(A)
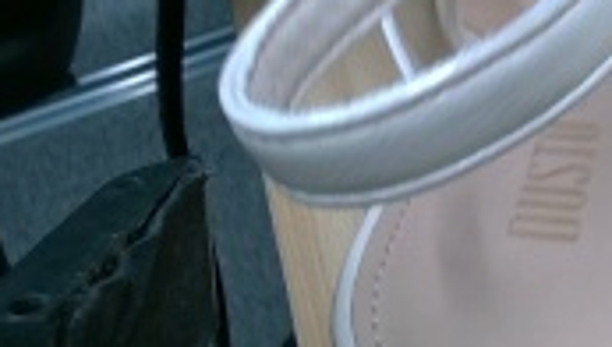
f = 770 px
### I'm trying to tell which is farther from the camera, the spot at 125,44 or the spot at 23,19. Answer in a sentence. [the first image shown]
Of the pair the spot at 125,44 and the spot at 23,19, the one farther out is the spot at 125,44.

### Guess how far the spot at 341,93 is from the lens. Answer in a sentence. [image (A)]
Relative to the camera, the spot at 341,93 sits at a depth of 8.5 inches.

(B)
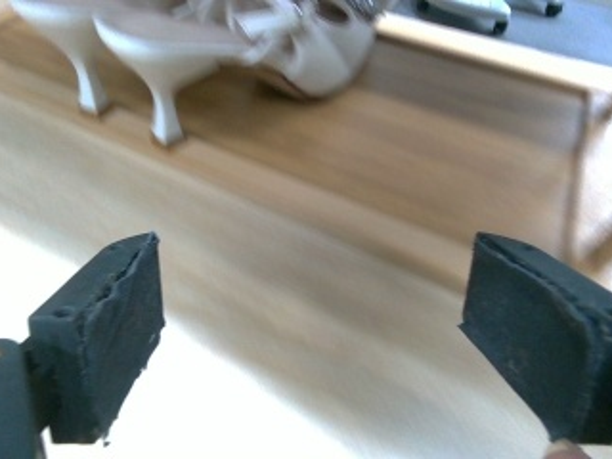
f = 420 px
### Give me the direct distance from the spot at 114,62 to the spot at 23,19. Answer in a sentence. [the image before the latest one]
The estimated distance from the spot at 23,19 to the spot at 114,62 is 42.8 inches.

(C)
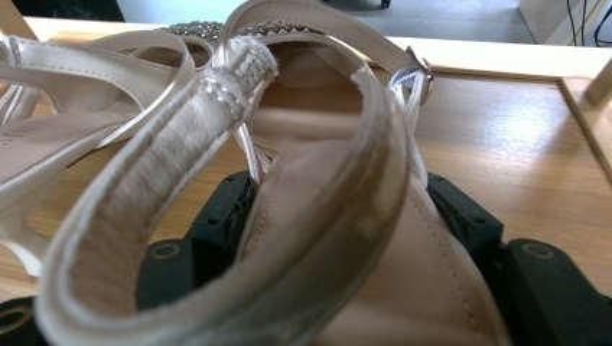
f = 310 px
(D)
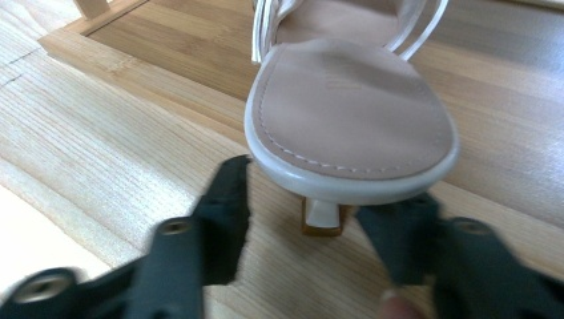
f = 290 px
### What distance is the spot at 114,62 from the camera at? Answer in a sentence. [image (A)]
The spot at 114,62 lies at roughly 50.1 inches from the camera.

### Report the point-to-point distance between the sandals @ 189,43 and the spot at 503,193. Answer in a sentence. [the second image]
The sandals @ 189,43 and the spot at 503,193 sit about 7.0 inches from each other.

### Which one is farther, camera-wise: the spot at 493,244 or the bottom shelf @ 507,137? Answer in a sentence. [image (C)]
From the camera's viewpoint, the farther of the spot at 493,244 and the bottom shelf @ 507,137 is the bottom shelf @ 507,137.

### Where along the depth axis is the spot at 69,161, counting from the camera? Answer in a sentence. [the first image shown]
The estimated depth of the spot at 69,161 from the camera is 45.7 inches.

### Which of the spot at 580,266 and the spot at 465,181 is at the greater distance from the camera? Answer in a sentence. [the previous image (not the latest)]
Of the spot at 580,266 and the spot at 465,181, the one farther from the camera is the spot at 465,181.

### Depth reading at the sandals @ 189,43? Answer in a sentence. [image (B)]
The sandals @ 189,43 is at a depth of 7.2 inches.

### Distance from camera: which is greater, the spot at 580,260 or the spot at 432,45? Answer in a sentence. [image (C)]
Between the spot at 580,260 and the spot at 432,45, the one lying at greater depth is the spot at 432,45.

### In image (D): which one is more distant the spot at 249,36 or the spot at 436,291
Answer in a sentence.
Of the spot at 249,36 and the spot at 436,291, the one sitting further away is the spot at 249,36.

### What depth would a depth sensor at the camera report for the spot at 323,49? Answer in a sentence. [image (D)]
The estimated depth of the spot at 323,49 from the camera is 4.6 inches.

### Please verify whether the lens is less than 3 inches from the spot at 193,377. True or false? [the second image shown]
false

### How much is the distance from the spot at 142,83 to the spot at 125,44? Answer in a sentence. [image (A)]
The estimated distance from the spot at 125,44 to the spot at 142,83 is 4.2 inches.

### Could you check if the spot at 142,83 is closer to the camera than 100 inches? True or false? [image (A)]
true

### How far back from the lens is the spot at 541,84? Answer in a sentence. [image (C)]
Measured from the camera, the spot at 541,84 is 8.9 inches away.

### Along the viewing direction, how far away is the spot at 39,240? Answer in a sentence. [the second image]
The depth of the spot at 39,240 is 7.5 inches.

